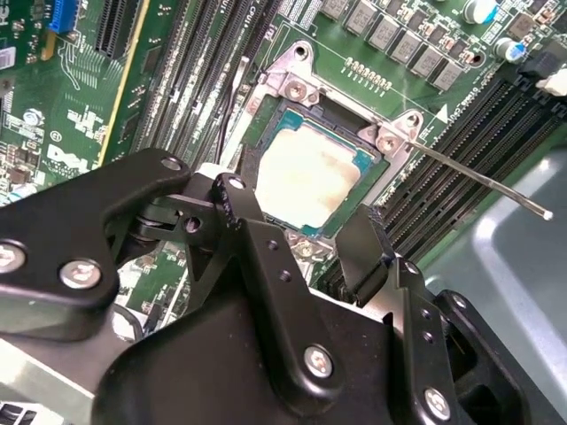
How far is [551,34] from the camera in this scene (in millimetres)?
130

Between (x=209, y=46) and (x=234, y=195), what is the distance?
71 mm

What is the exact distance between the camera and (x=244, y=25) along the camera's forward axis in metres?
0.13

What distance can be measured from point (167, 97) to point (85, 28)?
4.0 cm

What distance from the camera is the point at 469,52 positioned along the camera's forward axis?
135mm

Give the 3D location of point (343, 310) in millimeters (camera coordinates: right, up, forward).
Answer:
(15, -25, 87)

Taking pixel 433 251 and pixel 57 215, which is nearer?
pixel 57 215

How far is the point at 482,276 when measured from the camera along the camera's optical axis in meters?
0.16

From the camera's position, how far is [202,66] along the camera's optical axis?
0.466ft

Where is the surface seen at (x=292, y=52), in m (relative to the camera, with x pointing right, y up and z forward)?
(0.004, 0.062, 0.138)

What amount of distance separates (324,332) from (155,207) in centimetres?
5.7

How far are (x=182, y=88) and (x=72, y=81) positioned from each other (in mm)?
49

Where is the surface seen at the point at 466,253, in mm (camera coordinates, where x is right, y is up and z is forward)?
(94, -22, 178)

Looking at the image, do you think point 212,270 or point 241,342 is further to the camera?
point 212,270

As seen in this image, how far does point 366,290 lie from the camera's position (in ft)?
0.39

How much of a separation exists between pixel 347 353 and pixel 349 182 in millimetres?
98

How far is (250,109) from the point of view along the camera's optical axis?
151 millimetres

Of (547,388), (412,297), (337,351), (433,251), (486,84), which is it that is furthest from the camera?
(433,251)

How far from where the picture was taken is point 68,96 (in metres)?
0.15

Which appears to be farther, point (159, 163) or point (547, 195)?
point (547, 195)

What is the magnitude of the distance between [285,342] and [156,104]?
0.12 meters

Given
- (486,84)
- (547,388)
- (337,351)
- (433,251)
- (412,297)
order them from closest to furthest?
(337,351), (412,297), (547,388), (486,84), (433,251)

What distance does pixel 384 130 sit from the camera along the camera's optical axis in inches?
5.88
